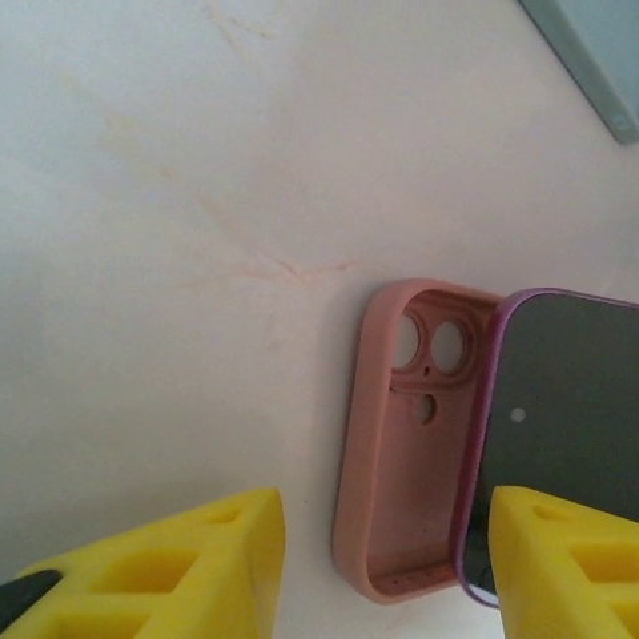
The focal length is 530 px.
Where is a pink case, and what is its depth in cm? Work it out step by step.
Location: (397, 454)
Edge pixels: (385, 604), (436, 280)
Size in the image = √((436 - 385)² + (604 - 280)²) = 328 px
Physical size ≈ 7.4 cm
Distance from the camera = focal length × physical size / size in the image = 530 × 7.4 / 328 = 12.0 cm
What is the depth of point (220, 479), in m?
0.100
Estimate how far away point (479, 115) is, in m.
0.147
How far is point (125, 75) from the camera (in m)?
0.089
